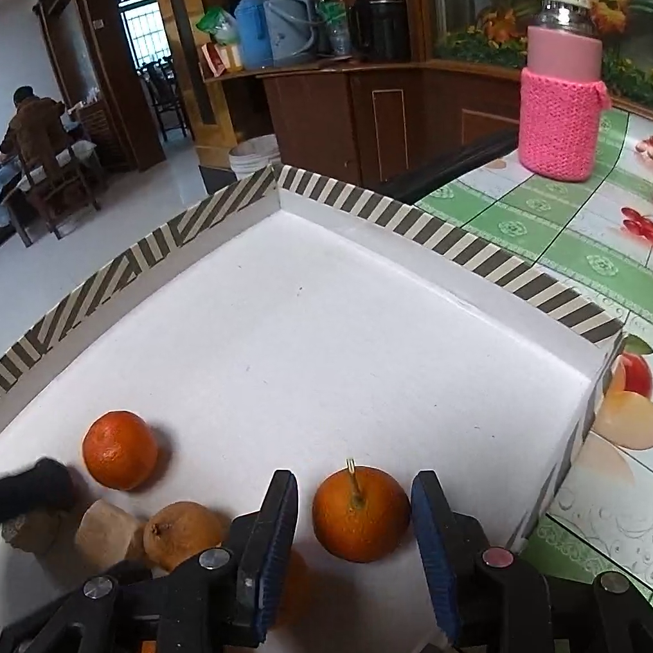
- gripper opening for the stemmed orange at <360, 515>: 3.1 centimeters.
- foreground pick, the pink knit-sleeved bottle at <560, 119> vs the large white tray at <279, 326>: The large white tray.
